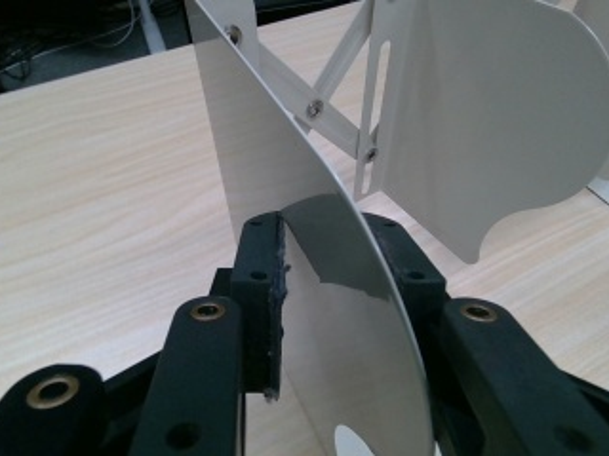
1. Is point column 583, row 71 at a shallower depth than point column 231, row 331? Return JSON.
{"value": false}
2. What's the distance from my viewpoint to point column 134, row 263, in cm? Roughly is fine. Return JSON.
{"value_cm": 26}
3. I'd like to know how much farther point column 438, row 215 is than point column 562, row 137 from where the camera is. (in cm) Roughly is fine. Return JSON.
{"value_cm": 9}
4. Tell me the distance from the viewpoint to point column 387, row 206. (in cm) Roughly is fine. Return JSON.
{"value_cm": 29}
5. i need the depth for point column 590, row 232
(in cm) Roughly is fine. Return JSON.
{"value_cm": 28}
